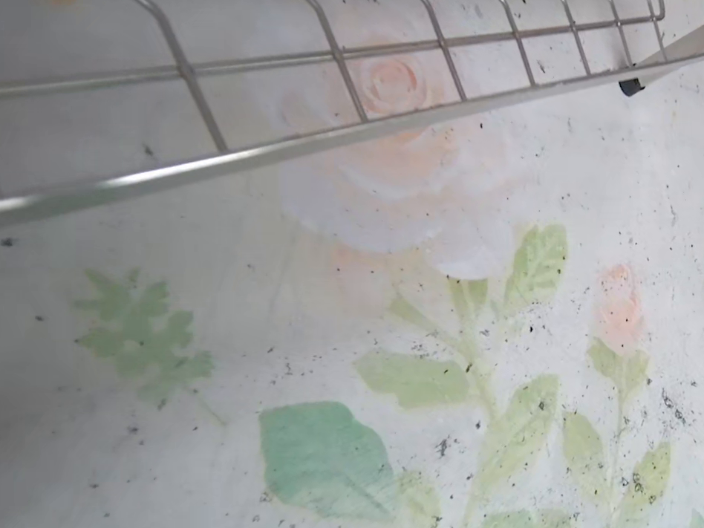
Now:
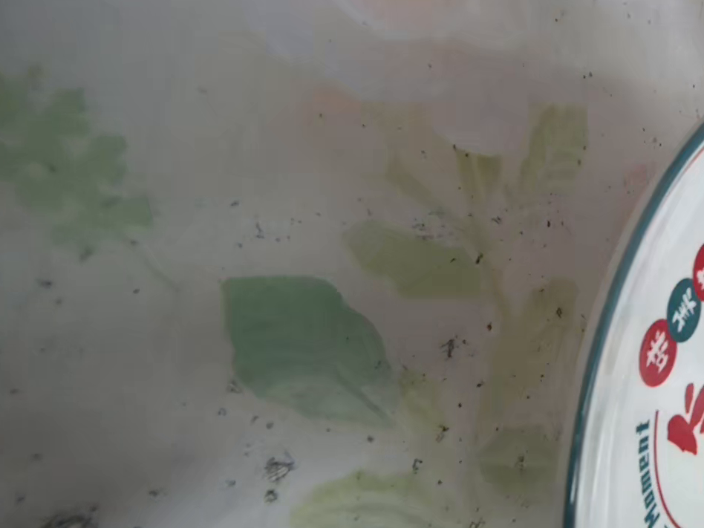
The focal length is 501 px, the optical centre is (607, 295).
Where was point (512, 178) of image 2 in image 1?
[498, 295]
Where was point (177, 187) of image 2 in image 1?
[229, 343]
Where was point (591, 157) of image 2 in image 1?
[570, 265]
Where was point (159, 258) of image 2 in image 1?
[213, 400]
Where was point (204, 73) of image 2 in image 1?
[251, 253]
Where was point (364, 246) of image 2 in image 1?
[371, 370]
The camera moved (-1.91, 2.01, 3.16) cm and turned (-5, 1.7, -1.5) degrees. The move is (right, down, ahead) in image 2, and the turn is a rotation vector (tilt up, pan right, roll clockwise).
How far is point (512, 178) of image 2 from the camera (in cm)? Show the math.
In image 1: (498, 295)
Lens distortion: small, but non-square pixels can throw off triangulation
Estimated depth ≈ 18.8 cm
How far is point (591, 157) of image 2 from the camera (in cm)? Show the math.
In image 1: (570, 265)
Lens distortion: small, but non-square pixels can throw off triangulation
Estimated depth ≈ 22.4 cm
